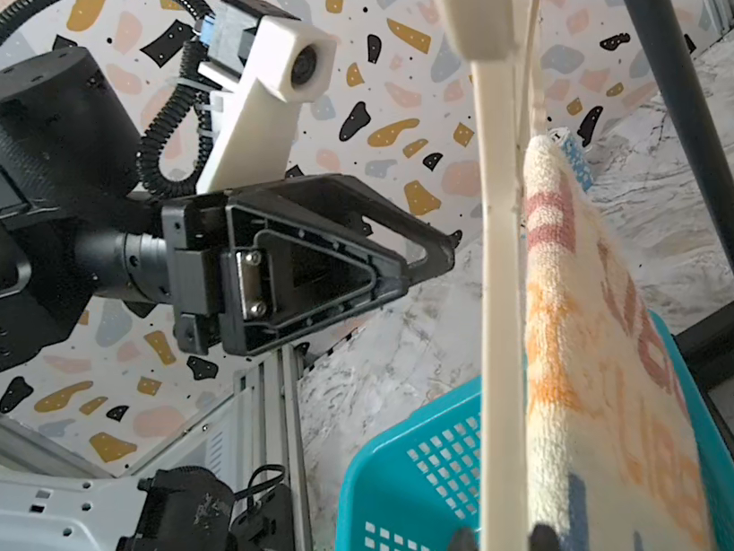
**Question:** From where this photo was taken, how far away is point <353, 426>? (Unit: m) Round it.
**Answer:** 0.68 m.

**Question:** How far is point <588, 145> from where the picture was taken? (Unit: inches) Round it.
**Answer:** 28 in.

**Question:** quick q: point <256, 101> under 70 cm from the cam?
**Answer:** Yep.

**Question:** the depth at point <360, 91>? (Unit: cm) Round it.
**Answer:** 71 cm.

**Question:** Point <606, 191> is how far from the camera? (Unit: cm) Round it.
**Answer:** 63 cm.

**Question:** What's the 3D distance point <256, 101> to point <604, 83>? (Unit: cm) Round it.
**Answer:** 61 cm.

